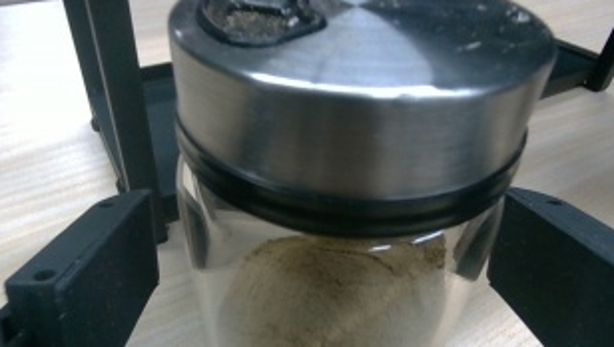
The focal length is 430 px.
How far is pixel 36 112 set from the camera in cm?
20.2

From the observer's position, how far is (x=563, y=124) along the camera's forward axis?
0.688 feet

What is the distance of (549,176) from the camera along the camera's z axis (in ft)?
0.578

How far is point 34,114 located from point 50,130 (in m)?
0.020

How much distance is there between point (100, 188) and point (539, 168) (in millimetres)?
174

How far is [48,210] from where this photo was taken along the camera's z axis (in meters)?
0.150

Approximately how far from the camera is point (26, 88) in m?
0.221

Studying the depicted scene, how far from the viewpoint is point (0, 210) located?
14.9cm

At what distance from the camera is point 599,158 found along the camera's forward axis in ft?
0.622

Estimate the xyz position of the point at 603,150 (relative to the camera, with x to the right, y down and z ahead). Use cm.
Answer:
(13.0, -1.0, 19.5)

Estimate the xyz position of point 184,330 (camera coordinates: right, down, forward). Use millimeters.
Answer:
(-33, 43, 116)

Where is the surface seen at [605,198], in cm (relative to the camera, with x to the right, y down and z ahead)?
(11.3, 1.0, 16.9)

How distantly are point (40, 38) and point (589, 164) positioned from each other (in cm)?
31.0

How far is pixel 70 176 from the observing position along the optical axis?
0.166m

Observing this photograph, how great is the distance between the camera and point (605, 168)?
184mm
